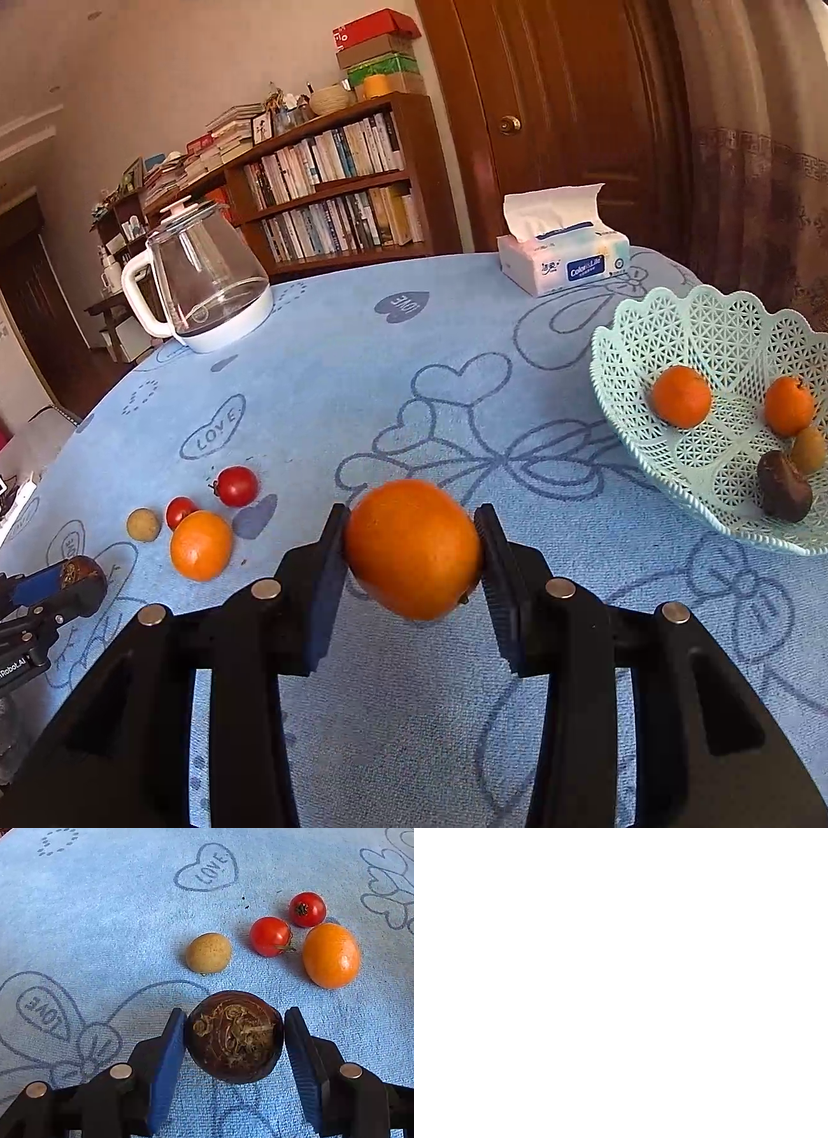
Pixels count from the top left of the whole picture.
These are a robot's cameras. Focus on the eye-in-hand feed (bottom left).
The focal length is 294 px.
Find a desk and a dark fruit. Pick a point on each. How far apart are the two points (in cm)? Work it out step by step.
Desk: at (95, 893), depth ≈ 23.2 cm
Dark fruit: at (233, 1041), depth ≈ 10.6 cm
Difference in the image plane ≈ 14.4 cm
Depth difference = 23.2 − 10.6 = 12.6 cm
Total distance = √(difference in the image plane² + depth difference²) = √(14.4² + 12.6²) = 19.1 cm
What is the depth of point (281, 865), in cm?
28.9
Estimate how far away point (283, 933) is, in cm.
19.2
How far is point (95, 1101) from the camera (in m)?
0.06
